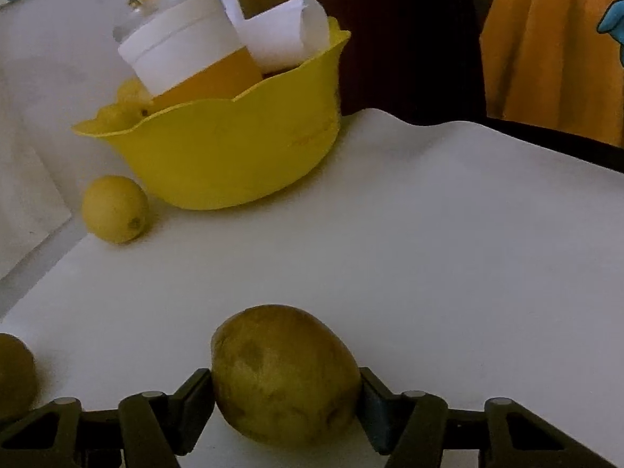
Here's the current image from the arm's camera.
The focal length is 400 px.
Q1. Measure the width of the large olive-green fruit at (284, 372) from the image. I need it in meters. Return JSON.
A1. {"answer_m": 0.049}

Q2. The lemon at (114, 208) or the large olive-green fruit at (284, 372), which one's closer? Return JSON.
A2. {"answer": "large olive-green fruit"}

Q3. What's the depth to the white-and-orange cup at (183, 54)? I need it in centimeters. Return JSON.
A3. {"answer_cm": 22.5}

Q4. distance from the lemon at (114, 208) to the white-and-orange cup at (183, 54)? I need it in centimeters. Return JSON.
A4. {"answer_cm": 12.6}

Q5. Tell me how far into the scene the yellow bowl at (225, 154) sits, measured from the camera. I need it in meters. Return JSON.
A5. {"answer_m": 0.236}

